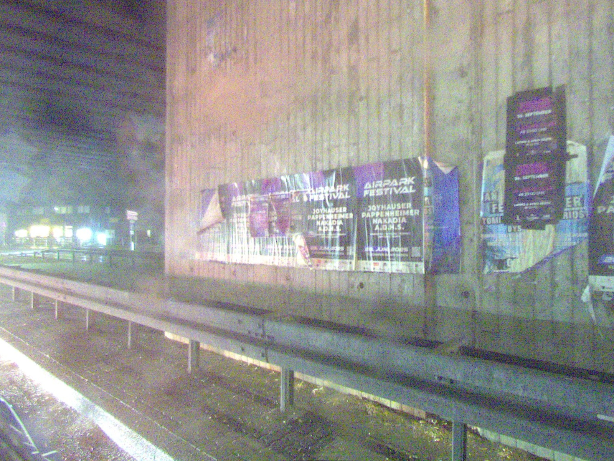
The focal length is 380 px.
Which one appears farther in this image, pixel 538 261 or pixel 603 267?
pixel 538 261

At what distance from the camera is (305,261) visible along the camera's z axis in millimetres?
3389

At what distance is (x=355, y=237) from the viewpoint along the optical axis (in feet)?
10.3

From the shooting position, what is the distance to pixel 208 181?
4510 millimetres

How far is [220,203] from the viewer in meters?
4.30

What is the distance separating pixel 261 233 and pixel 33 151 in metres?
17.0

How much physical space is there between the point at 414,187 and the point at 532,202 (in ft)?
2.61

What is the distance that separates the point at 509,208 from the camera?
7.64 ft

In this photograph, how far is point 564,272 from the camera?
218 centimetres

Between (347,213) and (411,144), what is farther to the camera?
(347,213)

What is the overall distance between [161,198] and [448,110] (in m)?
3.75

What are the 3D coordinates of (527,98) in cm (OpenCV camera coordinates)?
(134, -78, 227)

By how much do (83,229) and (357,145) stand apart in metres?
64.3

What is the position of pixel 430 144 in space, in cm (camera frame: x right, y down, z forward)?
(89, -60, 271)

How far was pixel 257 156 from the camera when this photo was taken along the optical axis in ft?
12.8

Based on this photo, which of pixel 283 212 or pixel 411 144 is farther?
pixel 283 212

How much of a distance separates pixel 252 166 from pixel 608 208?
300cm

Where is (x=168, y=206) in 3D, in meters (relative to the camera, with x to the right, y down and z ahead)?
(-1.80, -0.31, 5.05)

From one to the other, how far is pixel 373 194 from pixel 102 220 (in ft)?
206

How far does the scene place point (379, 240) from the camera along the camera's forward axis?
117 inches

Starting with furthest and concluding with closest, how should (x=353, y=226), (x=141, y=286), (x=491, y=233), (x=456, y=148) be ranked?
1. (x=141, y=286)
2. (x=353, y=226)
3. (x=456, y=148)
4. (x=491, y=233)

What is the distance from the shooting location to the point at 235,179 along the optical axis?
13.7 ft

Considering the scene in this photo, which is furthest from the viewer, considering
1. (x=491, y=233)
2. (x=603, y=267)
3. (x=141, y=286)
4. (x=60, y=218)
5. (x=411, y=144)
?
(x=60, y=218)
